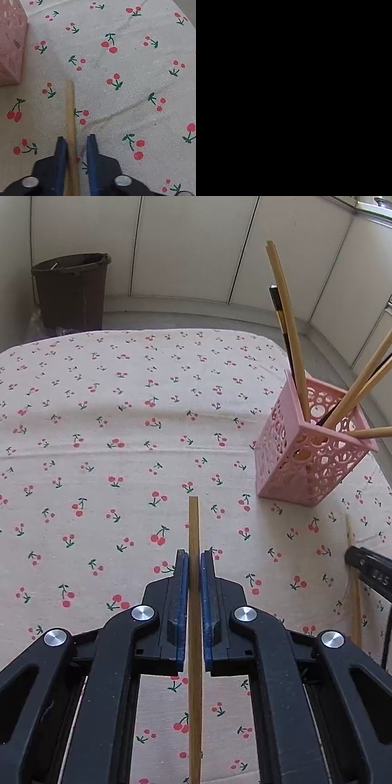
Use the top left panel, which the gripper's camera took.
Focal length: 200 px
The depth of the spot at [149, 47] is 0.149 m.
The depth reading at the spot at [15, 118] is 0.136 m.
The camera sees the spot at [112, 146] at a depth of 0.127 m.
